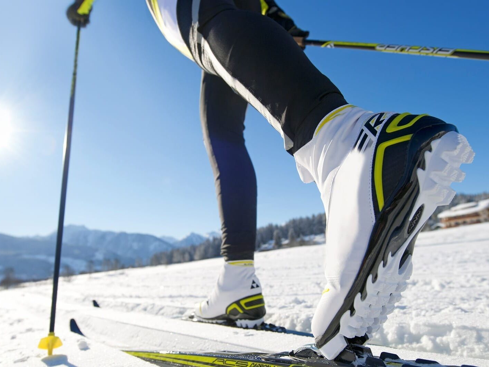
Give me the depth of the ski boot sole at (x=411, y=223).
Depth: 36.9 cm.
Where along the depth axis is the raised ski boot at (x=374, y=210), counting from the camera?
36.1 cm from the camera.
Can you tell if the surface at (x=374, y=143) is more than 30 cm away from the camera? (yes/no)
yes
The surface at (x=386, y=268): more than 82 cm from the lens or not? (yes/no)
no
